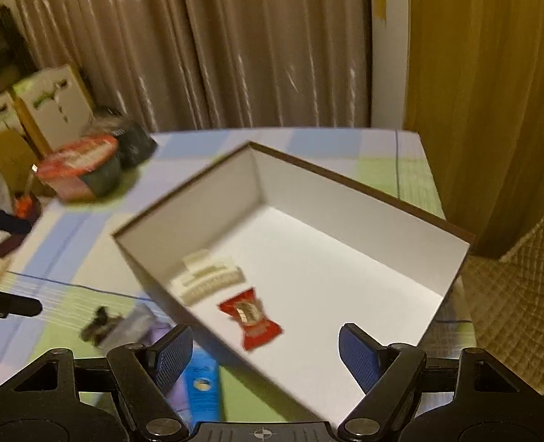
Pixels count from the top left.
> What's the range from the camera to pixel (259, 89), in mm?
1603
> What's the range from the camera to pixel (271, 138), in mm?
720
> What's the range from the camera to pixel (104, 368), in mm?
78
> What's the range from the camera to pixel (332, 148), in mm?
664
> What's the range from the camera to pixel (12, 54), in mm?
1428
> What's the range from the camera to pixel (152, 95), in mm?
1649
